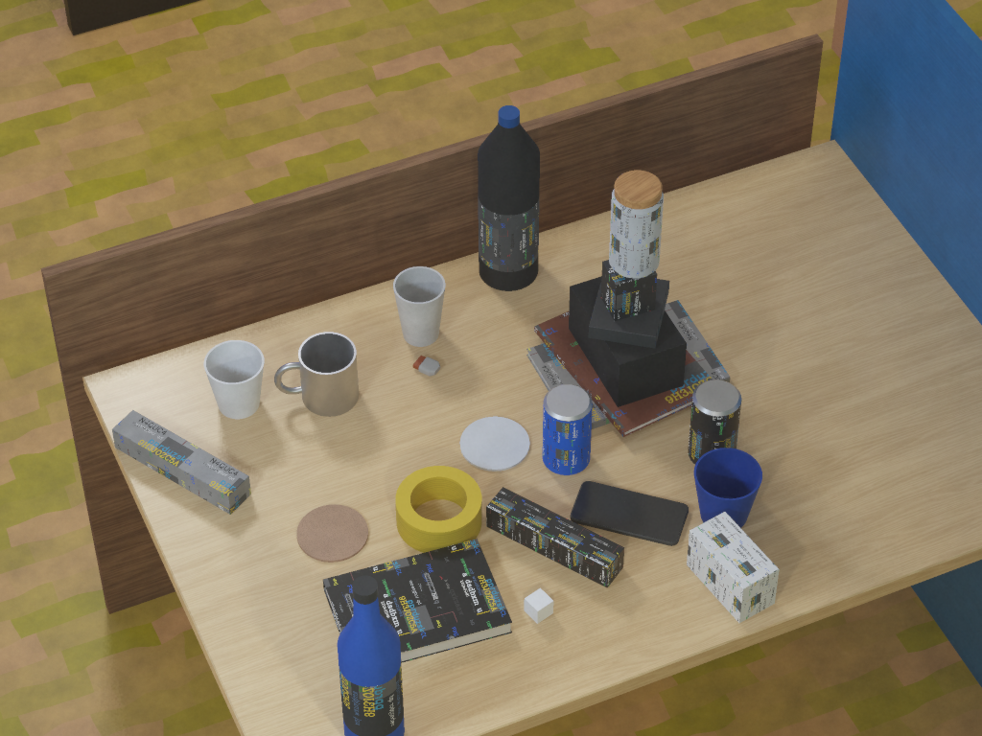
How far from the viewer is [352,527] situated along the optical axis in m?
3.387

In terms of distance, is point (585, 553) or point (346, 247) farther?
point (346, 247)

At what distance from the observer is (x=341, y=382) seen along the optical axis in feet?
11.423

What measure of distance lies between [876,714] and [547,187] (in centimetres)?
99.0

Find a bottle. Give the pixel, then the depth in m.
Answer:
(370, 668), 3.007 m

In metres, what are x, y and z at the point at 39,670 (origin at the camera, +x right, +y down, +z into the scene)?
(-0.727, 0.487, 4.055)

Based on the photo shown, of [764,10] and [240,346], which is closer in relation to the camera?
[240,346]

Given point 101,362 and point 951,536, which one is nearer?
point 951,536

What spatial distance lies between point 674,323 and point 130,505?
940 mm

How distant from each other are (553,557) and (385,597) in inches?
9.22

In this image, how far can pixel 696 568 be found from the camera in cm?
332.4

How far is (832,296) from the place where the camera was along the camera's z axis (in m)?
3.680

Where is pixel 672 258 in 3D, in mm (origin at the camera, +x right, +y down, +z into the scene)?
(270, -163, 3734)

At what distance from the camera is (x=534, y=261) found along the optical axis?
3.674 metres

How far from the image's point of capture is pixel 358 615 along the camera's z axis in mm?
2972

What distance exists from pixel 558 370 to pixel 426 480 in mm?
295

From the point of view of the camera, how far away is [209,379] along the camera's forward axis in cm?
347.0

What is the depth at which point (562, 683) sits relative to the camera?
3.219 metres
